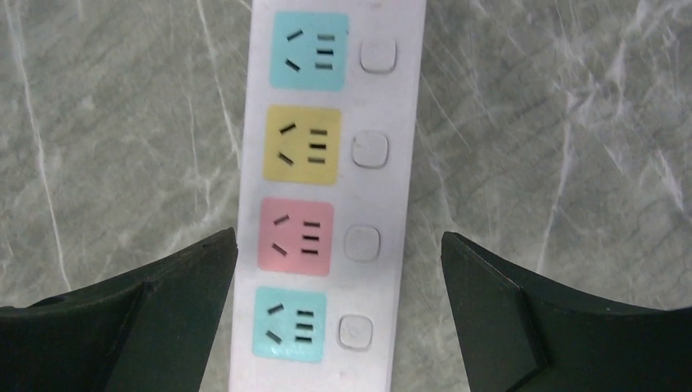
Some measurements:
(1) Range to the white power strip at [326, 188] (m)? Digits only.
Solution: 0.161
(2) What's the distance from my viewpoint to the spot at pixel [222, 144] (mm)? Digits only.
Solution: 194
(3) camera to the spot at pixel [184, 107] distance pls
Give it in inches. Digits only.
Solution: 7.7
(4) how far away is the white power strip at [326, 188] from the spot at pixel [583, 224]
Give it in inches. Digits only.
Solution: 5.3
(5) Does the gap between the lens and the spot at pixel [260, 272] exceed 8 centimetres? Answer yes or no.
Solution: Yes
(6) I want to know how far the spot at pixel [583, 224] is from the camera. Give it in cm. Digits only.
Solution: 18.1
